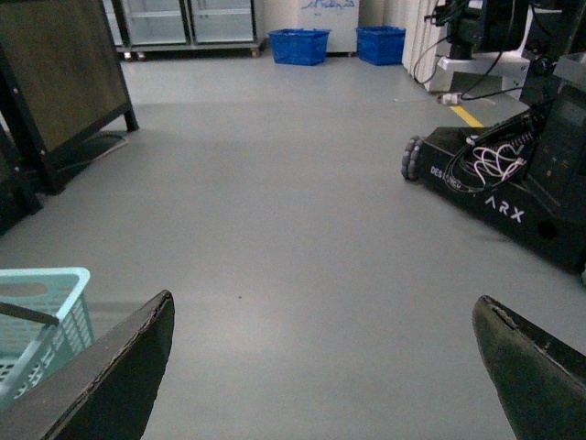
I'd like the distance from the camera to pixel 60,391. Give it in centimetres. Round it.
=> 6 centimetres
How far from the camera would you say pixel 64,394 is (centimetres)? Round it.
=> 6 centimetres
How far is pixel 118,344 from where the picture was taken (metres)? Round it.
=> 0.07 metres
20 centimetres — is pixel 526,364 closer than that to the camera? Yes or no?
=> yes
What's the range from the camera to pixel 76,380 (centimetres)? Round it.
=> 7 centimetres
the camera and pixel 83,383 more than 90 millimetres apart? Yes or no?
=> no
